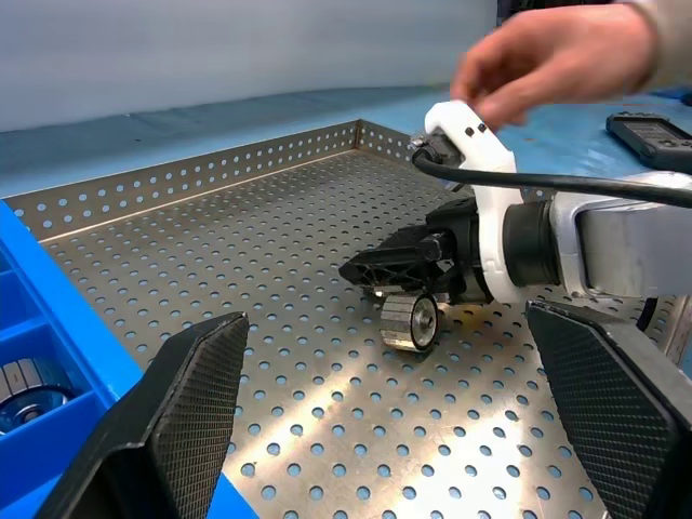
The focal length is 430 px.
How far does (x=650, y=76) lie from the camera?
266mm

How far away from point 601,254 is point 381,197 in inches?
10.97

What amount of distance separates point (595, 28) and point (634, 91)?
5.2 centimetres

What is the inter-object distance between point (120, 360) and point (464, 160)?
0.643ft

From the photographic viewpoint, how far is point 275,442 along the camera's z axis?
21.8 cm

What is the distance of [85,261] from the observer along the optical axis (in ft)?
1.056

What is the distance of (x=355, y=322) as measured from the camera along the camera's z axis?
29.6cm

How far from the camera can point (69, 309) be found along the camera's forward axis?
0.189 metres

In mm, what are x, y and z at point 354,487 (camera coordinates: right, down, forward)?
(5, 106, 202)

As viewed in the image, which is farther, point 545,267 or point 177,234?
point 177,234

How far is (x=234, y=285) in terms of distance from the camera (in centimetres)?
32.0

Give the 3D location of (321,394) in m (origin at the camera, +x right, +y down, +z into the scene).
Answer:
(-0.013, 0.074, 0.245)

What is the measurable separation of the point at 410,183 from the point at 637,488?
1.505 feet

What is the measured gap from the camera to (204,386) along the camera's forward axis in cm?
7.7

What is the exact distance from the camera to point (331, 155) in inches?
21.82

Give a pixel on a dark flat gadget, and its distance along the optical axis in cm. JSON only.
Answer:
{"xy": [649, 133], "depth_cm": 69.8}

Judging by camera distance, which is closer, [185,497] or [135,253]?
[185,497]

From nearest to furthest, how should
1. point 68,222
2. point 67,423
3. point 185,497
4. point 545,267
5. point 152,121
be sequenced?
point 185,497, point 67,423, point 545,267, point 68,222, point 152,121
